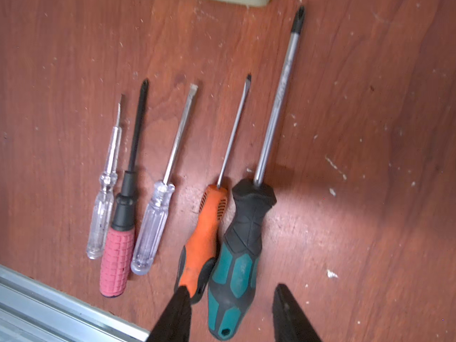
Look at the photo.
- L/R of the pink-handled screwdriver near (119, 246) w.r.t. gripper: left
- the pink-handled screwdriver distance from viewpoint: 0.19m
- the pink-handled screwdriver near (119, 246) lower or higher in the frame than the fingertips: higher
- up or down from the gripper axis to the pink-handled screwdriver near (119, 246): down
